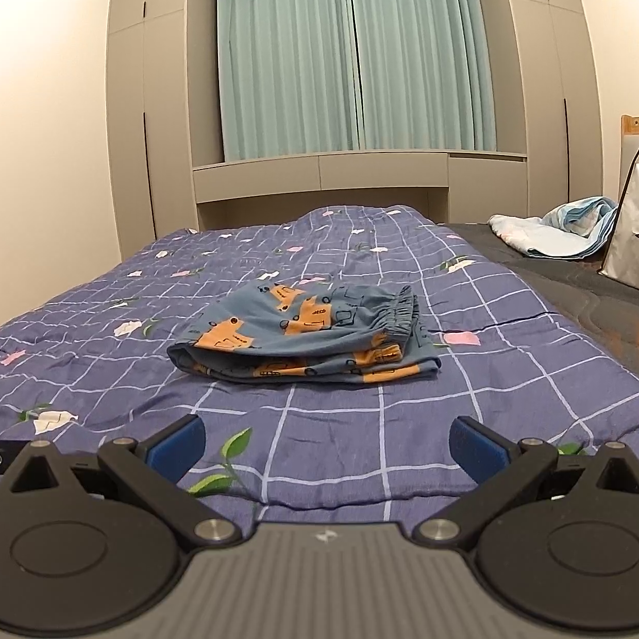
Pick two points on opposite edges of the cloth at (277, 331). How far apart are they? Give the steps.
Physical size ≈ 21.2 cm
Endpoints: (186, 331), (425, 331)
Size in pixels = 425 − 186 = 239 px
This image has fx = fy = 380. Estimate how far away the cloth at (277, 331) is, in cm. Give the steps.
Distance = focal length × physical size ÷ size in pixels = 380 × 21.2 ÷ 239 = 33.7 cm
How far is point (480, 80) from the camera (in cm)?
196.5
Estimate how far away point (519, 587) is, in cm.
3.9
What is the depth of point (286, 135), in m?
2.21
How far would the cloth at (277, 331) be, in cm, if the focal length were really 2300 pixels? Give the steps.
Distance = focal length × physical size ÷ size in pixels = 2300 × 21.2 ÷ 239 = 204.0 cm
